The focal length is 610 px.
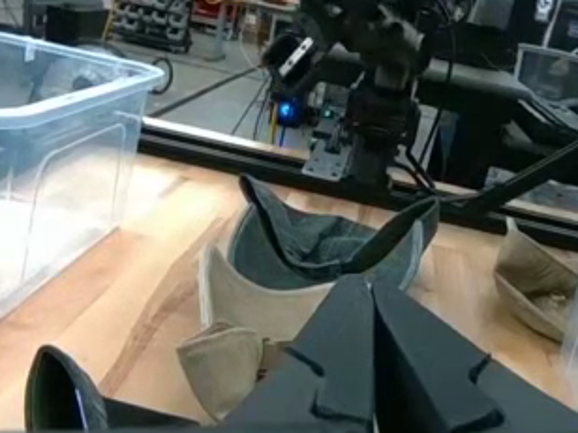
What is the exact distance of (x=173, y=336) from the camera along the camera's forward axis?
0.425 m

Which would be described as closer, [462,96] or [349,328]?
[349,328]

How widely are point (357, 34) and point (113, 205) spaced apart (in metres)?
0.267

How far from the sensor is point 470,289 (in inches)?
22.70

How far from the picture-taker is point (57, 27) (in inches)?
118.74

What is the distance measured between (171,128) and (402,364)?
727mm

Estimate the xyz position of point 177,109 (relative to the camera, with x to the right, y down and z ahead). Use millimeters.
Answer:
(-554, -535, 3055)

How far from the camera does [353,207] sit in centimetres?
69.4

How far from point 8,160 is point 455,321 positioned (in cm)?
36.3

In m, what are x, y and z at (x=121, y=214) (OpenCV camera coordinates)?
(-0.153, -0.002, 0.565)

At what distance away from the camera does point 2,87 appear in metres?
0.554

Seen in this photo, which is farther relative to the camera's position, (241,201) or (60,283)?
(241,201)

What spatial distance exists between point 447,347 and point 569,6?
156.08 inches

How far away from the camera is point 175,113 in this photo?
3008mm

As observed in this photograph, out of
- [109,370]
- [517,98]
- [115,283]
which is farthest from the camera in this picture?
[517,98]

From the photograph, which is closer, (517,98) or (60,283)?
(60,283)

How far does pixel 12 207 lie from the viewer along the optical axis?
0.375 m

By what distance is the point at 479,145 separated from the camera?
3.038 feet

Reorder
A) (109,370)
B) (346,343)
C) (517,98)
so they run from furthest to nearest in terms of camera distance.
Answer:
(517,98) → (109,370) → (346,343)

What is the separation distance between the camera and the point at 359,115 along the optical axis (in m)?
0.697

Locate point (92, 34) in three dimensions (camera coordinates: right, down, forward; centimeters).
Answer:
(-103.4, -96.4, 323.8)

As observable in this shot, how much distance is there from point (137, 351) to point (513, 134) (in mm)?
712

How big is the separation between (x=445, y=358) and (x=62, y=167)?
38.3 centimetres
